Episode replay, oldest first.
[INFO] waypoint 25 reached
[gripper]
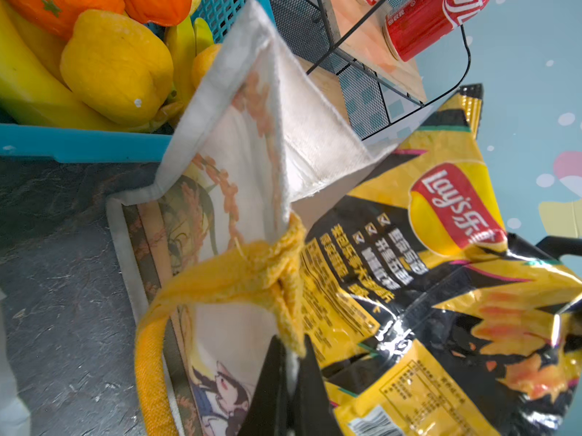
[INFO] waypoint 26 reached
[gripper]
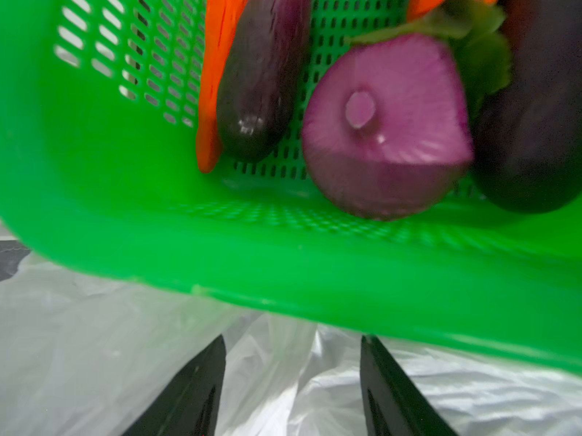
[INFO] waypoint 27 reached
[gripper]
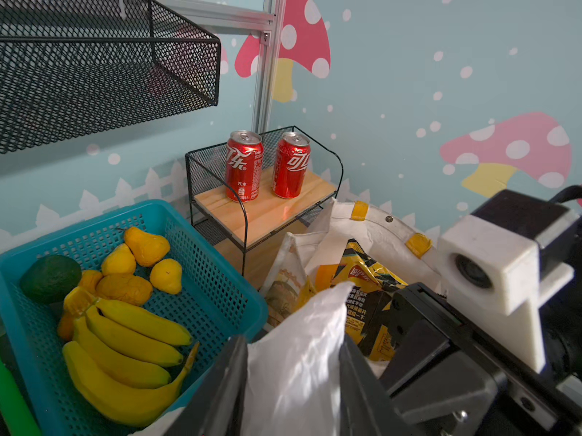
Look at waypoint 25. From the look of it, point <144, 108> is 17.2 cm from the camera.
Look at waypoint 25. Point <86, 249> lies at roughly 20.2 cm from the camera.
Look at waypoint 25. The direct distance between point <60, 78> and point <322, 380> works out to 23.7 cm.
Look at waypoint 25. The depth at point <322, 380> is 7.3 cm.
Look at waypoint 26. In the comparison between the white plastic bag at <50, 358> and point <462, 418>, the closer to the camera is point <462, 418>.
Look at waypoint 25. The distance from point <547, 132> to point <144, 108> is 58.7 cm.
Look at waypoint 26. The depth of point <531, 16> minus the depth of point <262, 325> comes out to -5.3 cm.
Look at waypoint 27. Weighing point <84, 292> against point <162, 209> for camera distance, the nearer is point <84, 292>.
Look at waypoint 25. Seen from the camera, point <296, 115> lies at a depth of 9.3 cm.
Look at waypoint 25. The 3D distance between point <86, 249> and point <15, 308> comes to 5.1 cm.
